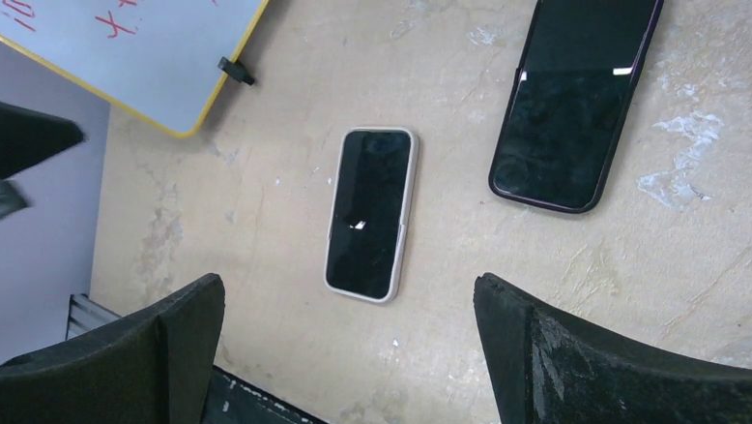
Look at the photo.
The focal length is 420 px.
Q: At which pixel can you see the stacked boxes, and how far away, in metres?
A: I can't find the stacked boxes in this picture.
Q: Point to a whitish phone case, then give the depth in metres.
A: (359, 295), 0.377 m
